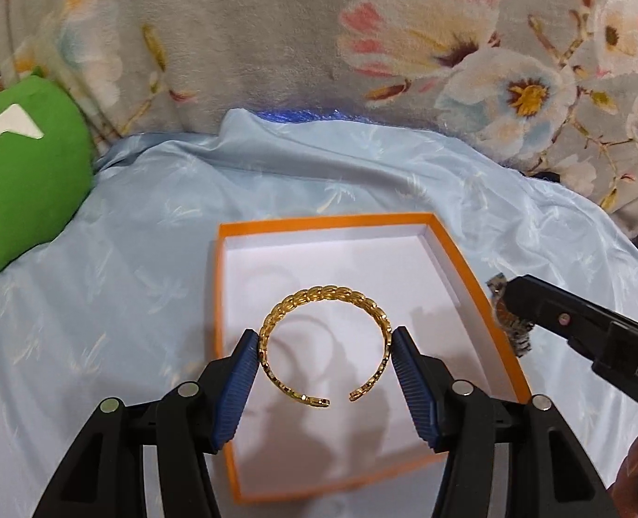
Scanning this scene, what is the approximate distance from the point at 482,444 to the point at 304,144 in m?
0.294

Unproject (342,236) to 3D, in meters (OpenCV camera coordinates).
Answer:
(0.022, -0.021, 0.266)

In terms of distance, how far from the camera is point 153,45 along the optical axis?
224 mm

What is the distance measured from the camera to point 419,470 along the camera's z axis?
14.1 cm

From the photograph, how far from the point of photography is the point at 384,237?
0.915 ft

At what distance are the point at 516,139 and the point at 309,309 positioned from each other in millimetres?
385

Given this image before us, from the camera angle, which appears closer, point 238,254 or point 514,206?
point 238,254

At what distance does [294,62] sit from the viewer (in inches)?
10.70

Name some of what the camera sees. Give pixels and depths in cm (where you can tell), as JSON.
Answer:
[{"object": "green cushion", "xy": [11, 180]}, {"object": "gold braided open bangle", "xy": [323, 342]}, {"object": "light blue satin cloth", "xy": [90, 328], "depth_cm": 17.5}, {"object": "orange box", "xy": [463, 263], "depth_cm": 23.3}, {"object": "silver band", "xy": [516, 333]}, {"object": "grey floral blanket", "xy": [277, 40], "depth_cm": 24.6}]

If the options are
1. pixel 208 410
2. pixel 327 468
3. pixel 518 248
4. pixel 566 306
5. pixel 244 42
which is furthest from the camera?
pixel 518 248

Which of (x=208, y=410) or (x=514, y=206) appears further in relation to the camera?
(x=514, y=206)

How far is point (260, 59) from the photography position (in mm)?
265

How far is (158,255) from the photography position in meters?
0.230

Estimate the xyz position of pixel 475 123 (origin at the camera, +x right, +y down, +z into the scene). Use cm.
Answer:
(21.4, -18.6, 31.9)

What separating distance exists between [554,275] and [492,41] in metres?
0.285

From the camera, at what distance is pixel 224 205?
279 mm

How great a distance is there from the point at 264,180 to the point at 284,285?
0.128 m

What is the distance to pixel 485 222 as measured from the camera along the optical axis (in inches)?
11.19
